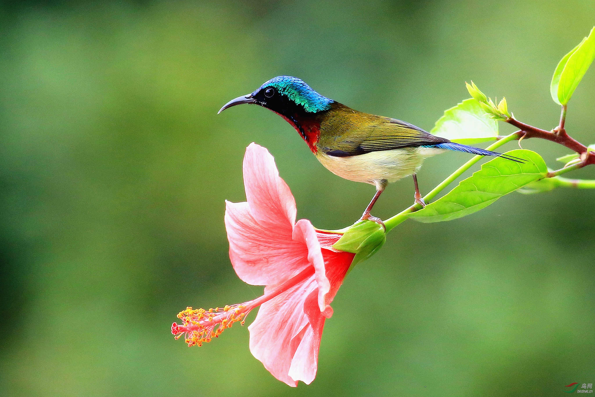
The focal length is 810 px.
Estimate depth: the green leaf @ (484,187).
~24 centimetres

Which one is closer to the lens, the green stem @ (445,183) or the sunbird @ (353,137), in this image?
the green stem

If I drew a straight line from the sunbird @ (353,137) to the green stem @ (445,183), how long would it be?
~6 centimetres

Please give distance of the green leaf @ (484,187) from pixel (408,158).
~4 centimetres

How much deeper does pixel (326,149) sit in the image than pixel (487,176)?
~5 centimetres

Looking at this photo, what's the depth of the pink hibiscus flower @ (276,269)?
~25 centimetres

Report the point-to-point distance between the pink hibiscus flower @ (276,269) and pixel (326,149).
~6 centimetres

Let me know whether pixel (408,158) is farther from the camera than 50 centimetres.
nope

